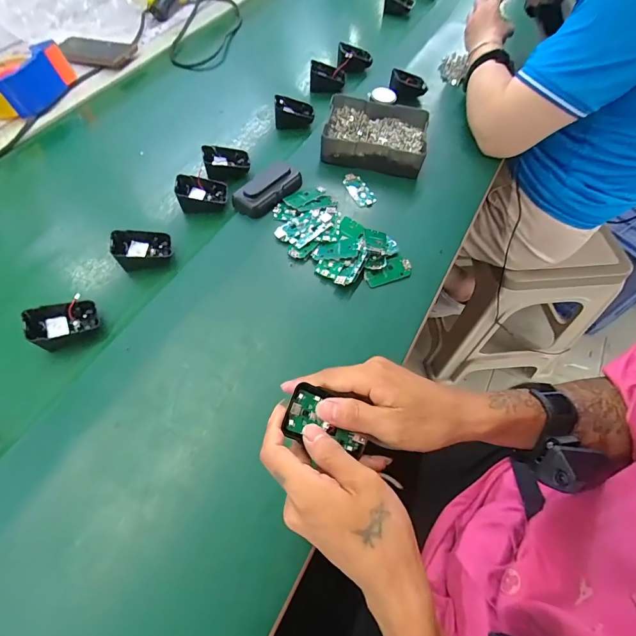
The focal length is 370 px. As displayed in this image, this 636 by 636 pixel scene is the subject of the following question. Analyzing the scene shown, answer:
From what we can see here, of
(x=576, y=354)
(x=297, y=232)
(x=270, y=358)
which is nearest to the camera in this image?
(x=270, y=358)

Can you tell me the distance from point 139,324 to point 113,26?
770 mm

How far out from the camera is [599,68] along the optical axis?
49.5cm

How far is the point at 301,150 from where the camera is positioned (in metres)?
0.59

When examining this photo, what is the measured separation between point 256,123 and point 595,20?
494 mm

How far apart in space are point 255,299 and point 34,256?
19.25 inches

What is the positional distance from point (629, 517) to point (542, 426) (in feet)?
0.26

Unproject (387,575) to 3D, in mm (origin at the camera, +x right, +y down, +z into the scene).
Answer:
(43, 159, 228)

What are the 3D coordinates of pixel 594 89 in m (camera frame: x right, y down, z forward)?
(0.383, -0.316, 0.511)

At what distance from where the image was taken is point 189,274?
48.5 centimetres

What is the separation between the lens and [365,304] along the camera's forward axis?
47.9 centimetres

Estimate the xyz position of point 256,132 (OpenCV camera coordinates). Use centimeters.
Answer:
(-10.5, -31.8, 63.1)

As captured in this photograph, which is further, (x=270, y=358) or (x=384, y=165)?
(x=384, y=165)

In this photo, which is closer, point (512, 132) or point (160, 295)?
point (160, 295)

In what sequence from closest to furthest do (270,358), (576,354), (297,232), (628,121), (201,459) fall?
1. (201,459)
2. (270,358)
3. (297,232)
4. (628,121)
5. (576,354)

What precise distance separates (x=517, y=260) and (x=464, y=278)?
0.23m

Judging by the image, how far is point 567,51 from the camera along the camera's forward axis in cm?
50.9

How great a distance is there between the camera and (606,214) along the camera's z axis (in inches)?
26.29

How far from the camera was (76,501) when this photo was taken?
0.33m

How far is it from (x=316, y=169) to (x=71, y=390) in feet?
1.47

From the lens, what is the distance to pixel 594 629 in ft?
0.81

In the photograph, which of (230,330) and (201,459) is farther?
(230,330)

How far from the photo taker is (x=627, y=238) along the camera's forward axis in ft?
3.44
